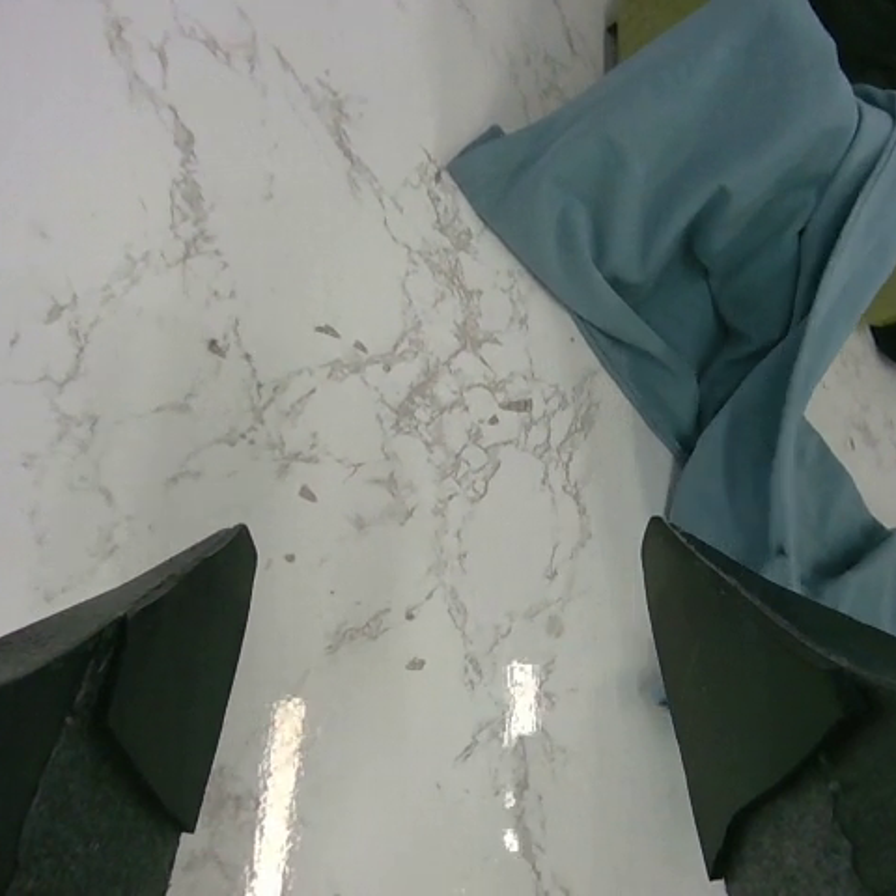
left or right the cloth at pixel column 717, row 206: right
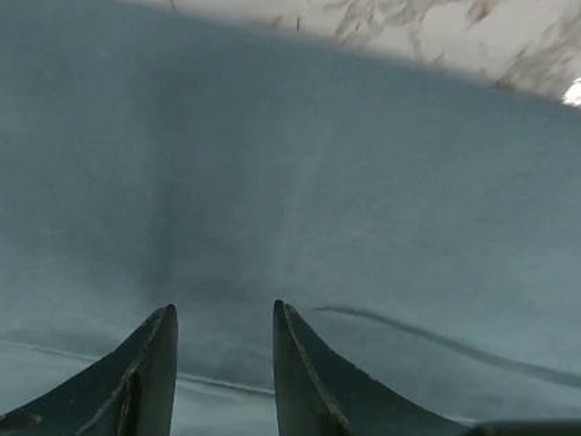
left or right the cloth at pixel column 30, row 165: left
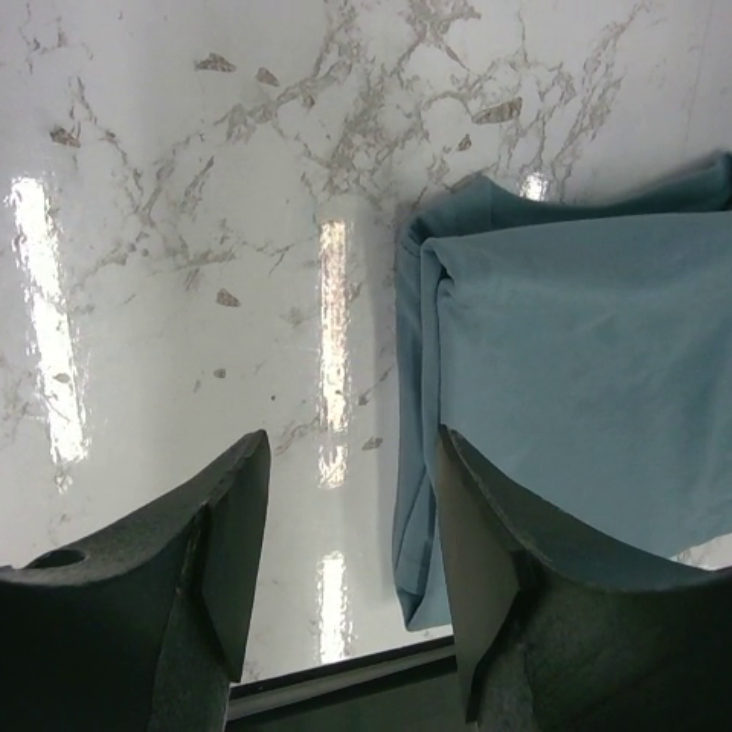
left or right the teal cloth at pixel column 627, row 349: right
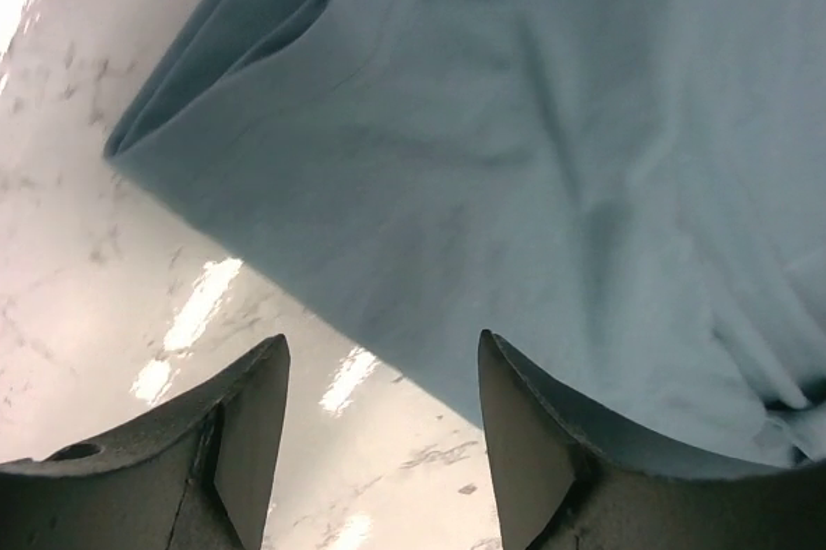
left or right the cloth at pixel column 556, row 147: right
